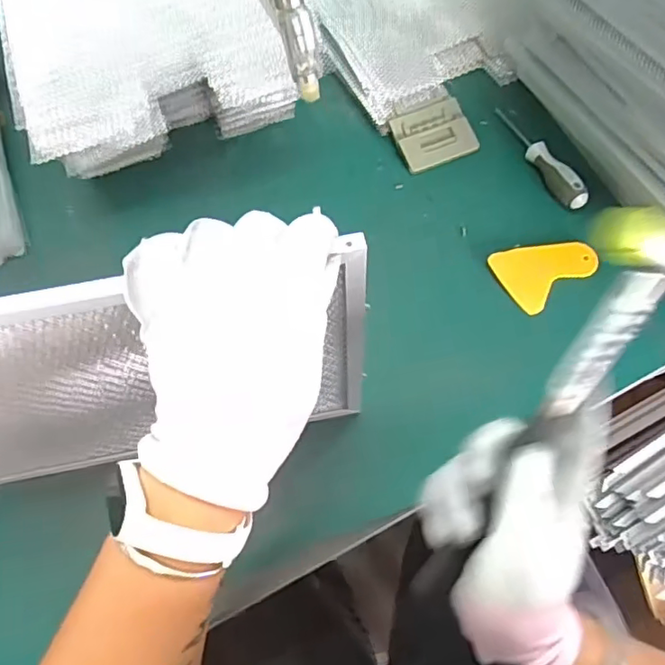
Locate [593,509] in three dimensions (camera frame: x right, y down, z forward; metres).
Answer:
(0.304, 0.207, 0.663)

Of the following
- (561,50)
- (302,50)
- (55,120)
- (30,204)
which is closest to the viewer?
(302,50)

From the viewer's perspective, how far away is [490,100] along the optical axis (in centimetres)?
66.7

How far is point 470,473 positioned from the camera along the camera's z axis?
0.318 metres

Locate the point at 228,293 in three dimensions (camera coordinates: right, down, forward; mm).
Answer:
(-49, -18, 267)

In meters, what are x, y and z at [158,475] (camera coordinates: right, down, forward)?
(-0.083, 0.068, 0.270)

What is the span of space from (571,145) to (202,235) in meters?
0.483

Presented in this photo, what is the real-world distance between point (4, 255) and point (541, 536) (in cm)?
54.7

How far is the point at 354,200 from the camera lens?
0.618m

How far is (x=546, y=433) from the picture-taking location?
30.9 centimetres

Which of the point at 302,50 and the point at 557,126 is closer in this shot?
the point at 302,50

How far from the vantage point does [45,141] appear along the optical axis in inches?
18.68

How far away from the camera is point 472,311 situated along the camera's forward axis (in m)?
0.572

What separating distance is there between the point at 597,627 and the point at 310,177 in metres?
0.498

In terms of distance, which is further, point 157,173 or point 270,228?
point 157,173

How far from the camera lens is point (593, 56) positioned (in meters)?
0.508

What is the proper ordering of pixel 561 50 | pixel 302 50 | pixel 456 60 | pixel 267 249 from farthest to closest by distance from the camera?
pixel 456 60, pixel 561 50, pixel 267 249, pixel 302 50

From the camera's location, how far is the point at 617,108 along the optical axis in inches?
20.14

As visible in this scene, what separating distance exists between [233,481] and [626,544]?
1.817 feet

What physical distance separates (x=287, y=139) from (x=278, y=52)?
0.090 meters

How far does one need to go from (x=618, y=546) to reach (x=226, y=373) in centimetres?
58.2

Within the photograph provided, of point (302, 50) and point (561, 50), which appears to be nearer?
point (302, 50)

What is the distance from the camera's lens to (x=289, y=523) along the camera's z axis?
17.76 inches
